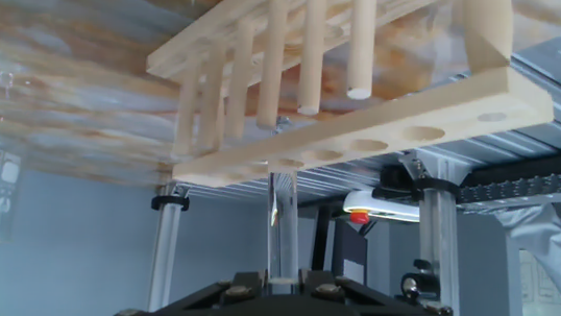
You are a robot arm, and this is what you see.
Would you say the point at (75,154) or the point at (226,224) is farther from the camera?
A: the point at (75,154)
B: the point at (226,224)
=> B
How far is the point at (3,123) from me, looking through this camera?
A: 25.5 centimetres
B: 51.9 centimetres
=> B
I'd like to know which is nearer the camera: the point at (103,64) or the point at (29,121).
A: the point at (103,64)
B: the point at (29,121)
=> A
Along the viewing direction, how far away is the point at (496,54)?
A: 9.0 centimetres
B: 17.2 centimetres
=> B
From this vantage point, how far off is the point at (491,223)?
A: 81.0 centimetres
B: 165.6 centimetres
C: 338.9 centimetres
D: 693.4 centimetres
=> B
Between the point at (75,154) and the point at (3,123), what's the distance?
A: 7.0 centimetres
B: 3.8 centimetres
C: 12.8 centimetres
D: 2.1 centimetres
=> C
